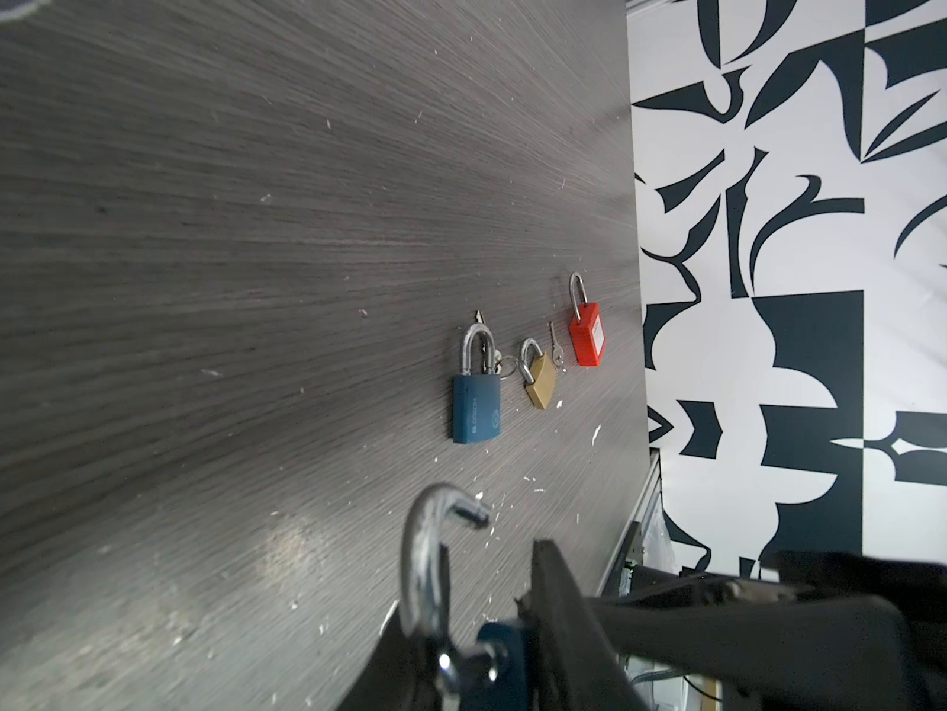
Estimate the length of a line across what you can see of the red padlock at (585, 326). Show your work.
Physical size ≈ 8.9 cm
Opposite edges: (574, 272), (594, 366)
Size in pixels = √((594 - 574)² + (366 - 272)²) = 96 px
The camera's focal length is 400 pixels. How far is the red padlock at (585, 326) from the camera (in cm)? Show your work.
Distance from the camera = focal length · physical size / size in pixels = 400 · 8.9 / 96 = 37.1 cm
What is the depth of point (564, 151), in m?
0.382
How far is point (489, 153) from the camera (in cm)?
26.2
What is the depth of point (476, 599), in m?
0.238
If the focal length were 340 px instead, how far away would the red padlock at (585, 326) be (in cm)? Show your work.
Distance from the camera = focal length · physical size / size in pixels = 340 · 8.9 / 96 = 31.5 cm
